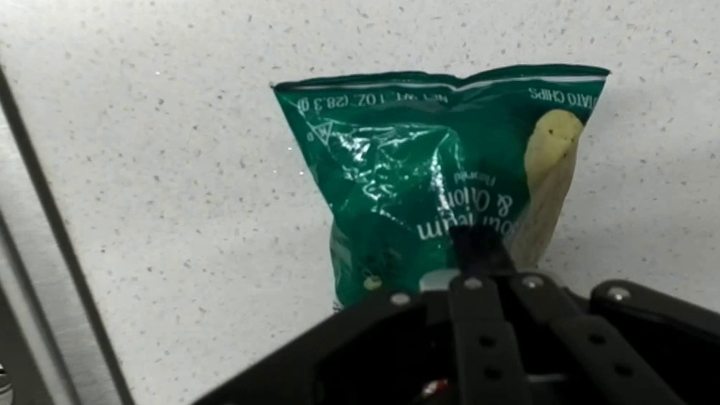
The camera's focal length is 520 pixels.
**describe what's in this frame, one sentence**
A black gripper is over a green bag of sour cream and onion potato chips that appears upside down on a white speckled surface.

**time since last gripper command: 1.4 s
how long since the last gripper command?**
1.4 s

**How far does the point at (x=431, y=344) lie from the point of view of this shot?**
around 12.1 centimeters

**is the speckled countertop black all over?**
No, the speckled surface is white or off-white.

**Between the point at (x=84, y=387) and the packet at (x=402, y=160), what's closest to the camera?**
the packet at (x=402, y=160)

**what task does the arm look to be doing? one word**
Grasping

